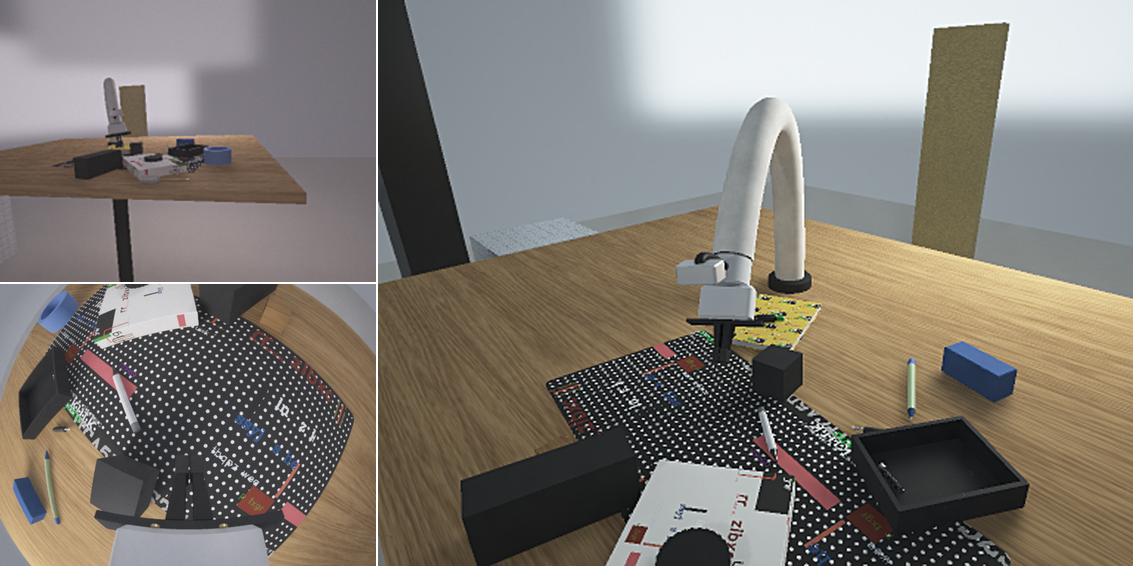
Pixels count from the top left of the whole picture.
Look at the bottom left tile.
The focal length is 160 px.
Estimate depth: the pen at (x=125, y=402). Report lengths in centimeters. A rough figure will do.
The camera is 17 centimeters from the pen at (x=125, y=402).
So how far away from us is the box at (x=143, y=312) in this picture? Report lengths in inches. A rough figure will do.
The camera is 6 inches from the box at (x=143, y=312).
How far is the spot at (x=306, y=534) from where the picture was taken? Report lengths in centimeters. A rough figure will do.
It's 14 centimeters away.
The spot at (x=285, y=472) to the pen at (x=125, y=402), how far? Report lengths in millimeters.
Looks like 207 millimeters.
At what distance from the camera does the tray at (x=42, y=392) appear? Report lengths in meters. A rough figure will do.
0.20 meters, roughly.
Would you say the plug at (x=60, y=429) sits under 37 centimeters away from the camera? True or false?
true
